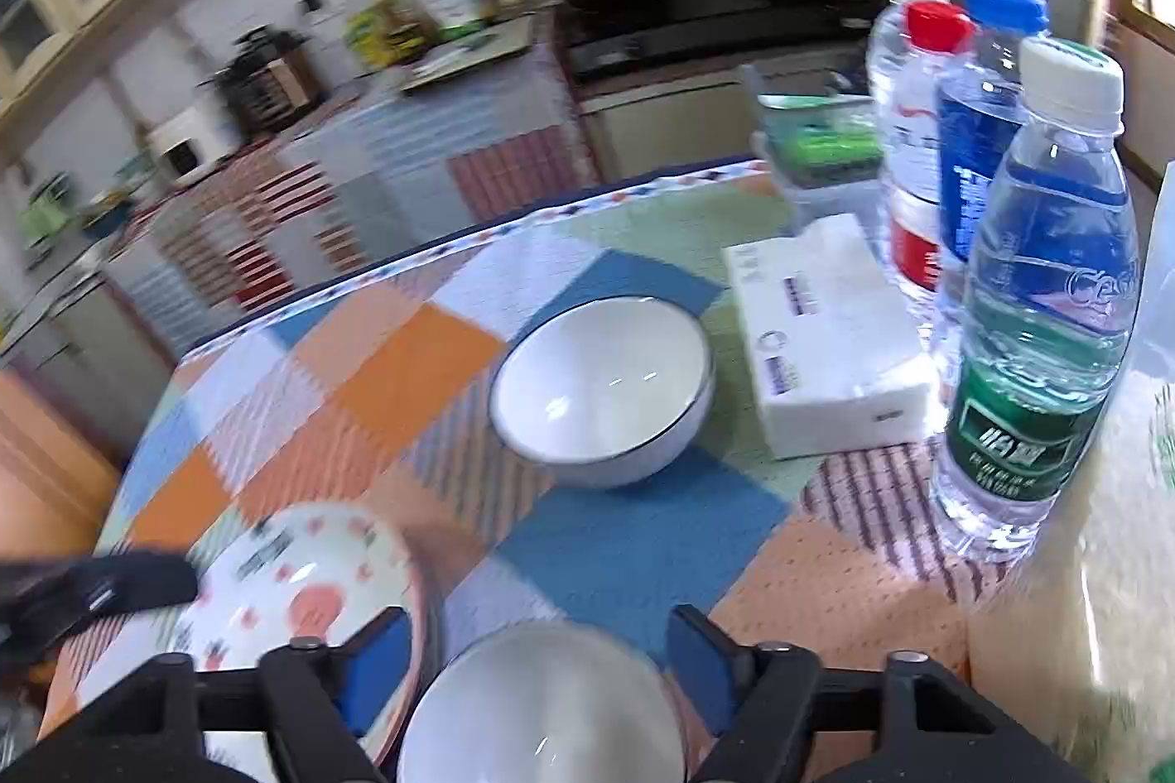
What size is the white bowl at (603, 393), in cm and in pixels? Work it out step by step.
Physical size ≈ 11.5 cm
Edges: (506, 444), (708, 343)
Size in the image = √((708 - 506)² + (444 - 343)²) = 226 px
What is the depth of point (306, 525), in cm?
35.9
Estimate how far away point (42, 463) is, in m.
0.624
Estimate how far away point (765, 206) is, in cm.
44.3
